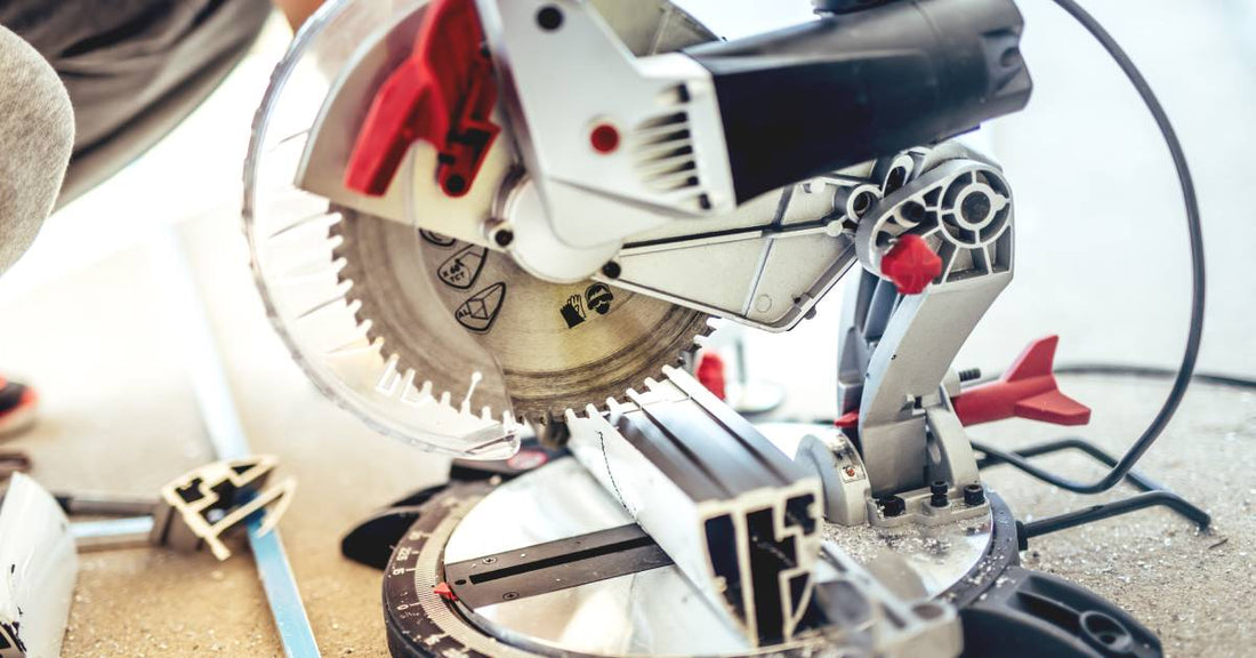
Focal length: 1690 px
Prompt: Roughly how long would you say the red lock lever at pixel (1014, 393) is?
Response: 16.5 cm

